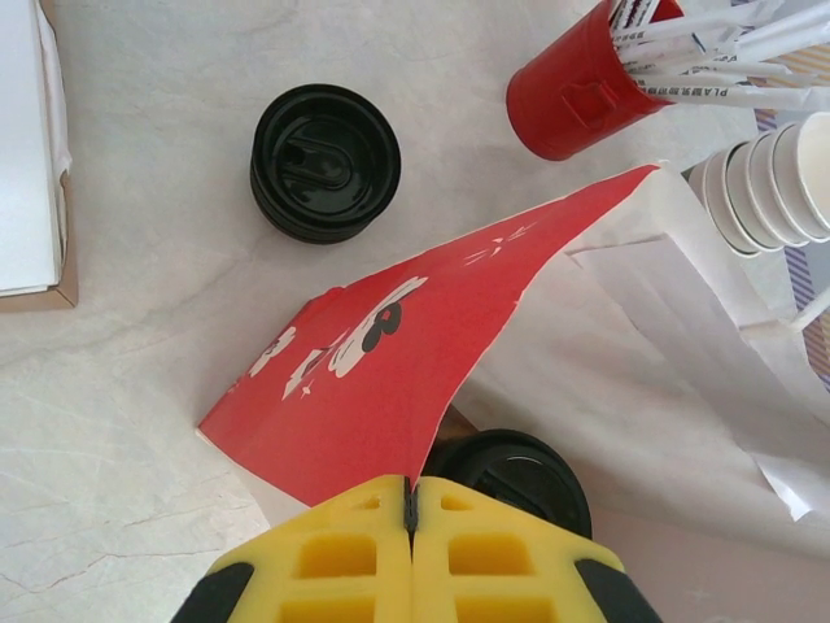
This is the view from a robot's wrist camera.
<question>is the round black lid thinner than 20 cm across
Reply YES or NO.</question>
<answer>YES.</answer>
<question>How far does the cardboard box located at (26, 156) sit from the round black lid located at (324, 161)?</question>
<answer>15.4 cm.</answer>
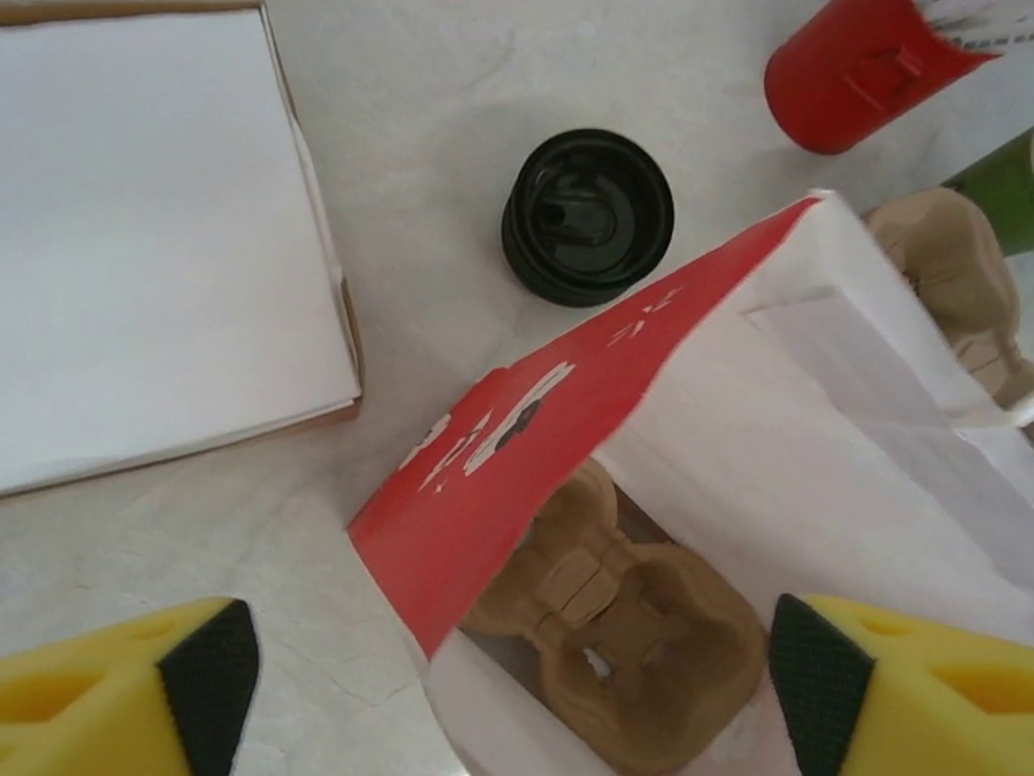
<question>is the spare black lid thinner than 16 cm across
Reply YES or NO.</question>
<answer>YES.</answer>
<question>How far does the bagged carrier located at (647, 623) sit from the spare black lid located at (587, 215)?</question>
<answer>23.0 cm.</answer>
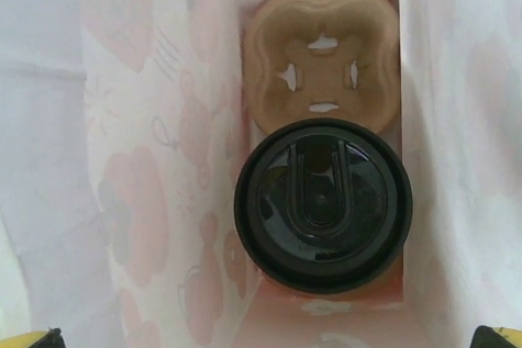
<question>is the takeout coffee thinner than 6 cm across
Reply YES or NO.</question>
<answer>NO.</answer>
